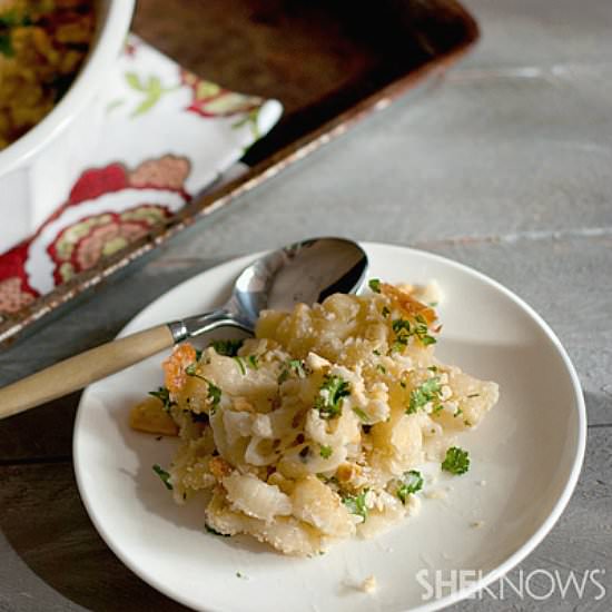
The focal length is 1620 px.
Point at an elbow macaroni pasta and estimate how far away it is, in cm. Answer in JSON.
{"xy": [315, 421], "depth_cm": 60.7}
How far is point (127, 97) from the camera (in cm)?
88.2
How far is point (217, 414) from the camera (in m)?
0.631
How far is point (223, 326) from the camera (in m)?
0.721
